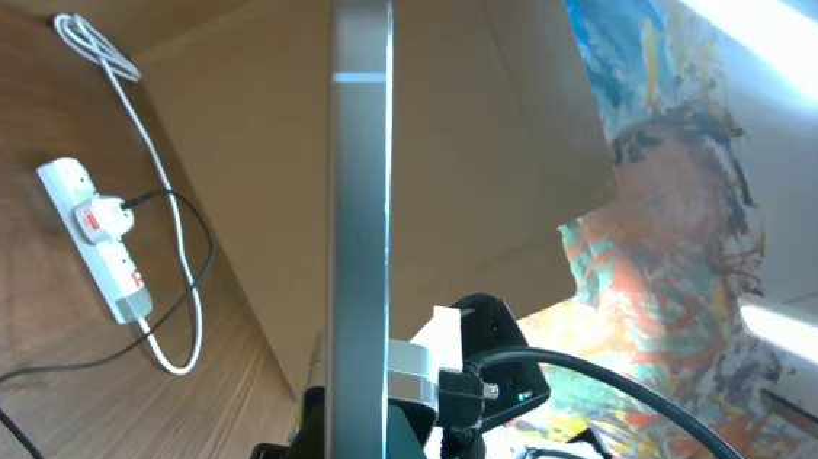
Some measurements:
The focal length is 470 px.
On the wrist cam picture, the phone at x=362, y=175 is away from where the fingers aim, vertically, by 55 millimetres up.
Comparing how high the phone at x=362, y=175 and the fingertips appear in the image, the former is higher.
